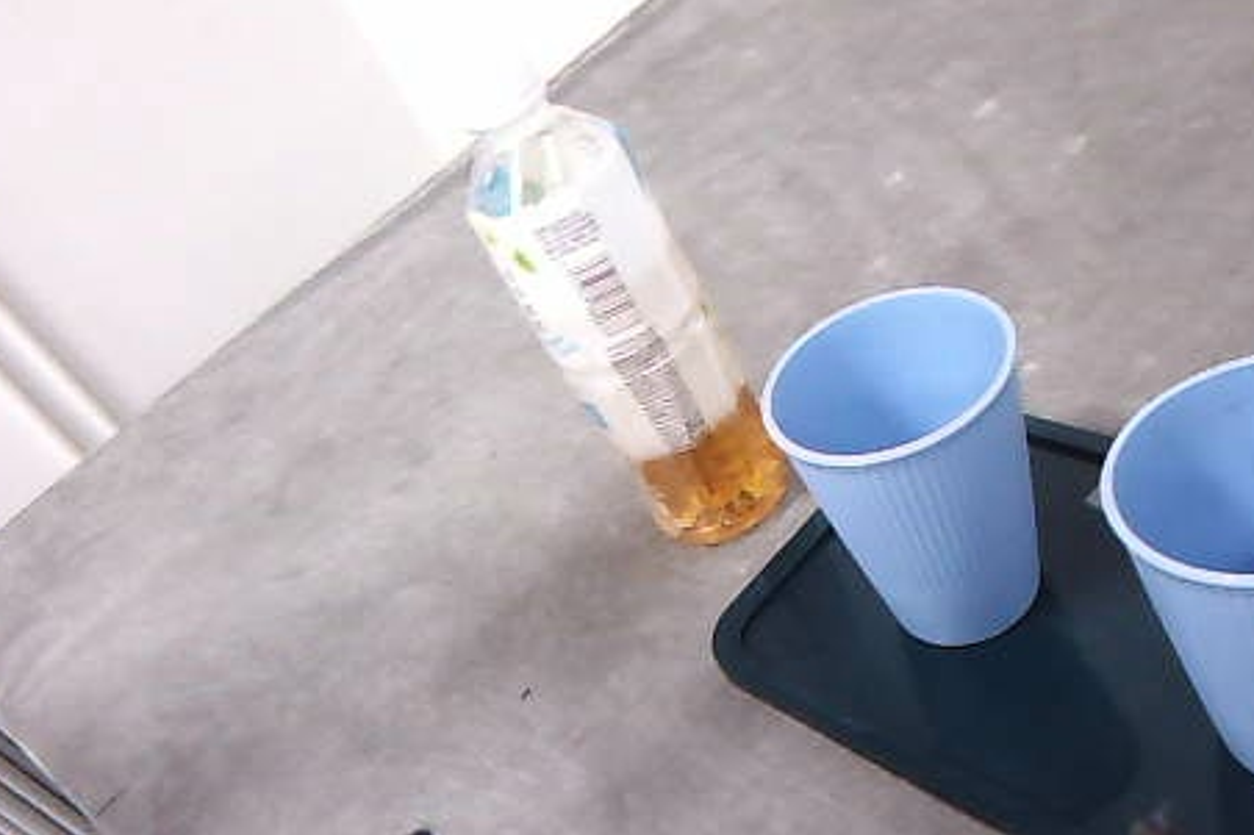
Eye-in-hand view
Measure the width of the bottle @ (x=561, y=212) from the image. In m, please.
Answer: Looks like 0.060 m.
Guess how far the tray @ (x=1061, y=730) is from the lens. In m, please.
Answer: The tray @ (x=1061, y=730) sits about 0.405 m away.
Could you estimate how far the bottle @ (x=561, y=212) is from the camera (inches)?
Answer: Close to 16.2 in.
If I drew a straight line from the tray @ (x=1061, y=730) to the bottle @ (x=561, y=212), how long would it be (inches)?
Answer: Looks like 9.3 in.
